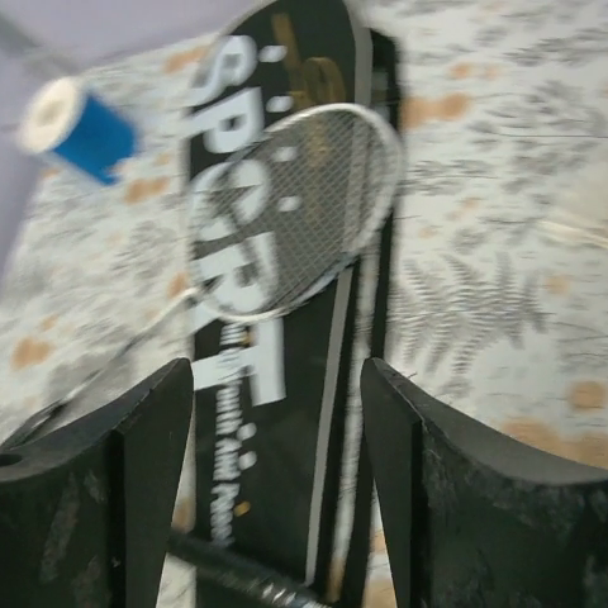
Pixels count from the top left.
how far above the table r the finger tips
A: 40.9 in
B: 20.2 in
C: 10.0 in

C

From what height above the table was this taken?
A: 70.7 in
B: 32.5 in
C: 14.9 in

C

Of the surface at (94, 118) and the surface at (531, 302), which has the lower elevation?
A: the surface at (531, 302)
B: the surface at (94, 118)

A

